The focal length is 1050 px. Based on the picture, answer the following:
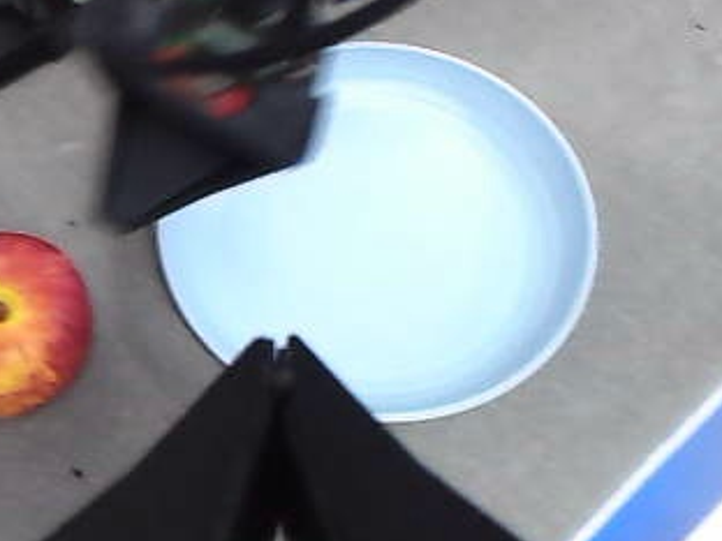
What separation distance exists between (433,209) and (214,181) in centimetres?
17.3

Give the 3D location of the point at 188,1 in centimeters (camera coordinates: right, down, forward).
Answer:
(-5.2, -8.1, 30.9)

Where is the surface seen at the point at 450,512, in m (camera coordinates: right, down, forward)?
(0.007, 0.020, 0.090)

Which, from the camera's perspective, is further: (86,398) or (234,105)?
(86,398)

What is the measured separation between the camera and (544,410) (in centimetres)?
46.5

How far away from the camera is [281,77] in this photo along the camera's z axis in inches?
13.04

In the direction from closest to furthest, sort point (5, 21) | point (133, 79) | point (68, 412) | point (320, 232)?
1. point (133, 79)
2. point (68, 412)
3. point (320, 232)
4. point (5, 21)

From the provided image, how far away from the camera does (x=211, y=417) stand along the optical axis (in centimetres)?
10.6

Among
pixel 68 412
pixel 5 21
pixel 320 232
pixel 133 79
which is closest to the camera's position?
pixel 133 79

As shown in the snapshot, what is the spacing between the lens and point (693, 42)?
560mm

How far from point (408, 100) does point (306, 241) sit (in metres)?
0.095

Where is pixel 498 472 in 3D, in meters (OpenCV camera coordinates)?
(0.056, 0.083, 0.452)

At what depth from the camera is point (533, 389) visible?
0.469 metres

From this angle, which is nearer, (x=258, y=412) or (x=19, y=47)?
(x=258, y=412)

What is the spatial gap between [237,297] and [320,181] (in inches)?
2.85

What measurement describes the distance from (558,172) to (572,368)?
9.2 cm

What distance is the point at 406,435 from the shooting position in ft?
1.503

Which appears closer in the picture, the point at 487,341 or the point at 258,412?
the point at 258,412

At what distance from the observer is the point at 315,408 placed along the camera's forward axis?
0.357ft

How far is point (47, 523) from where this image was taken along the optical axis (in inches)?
17.18

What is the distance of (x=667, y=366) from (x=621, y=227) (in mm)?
69

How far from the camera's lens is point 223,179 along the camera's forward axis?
353 millimetres
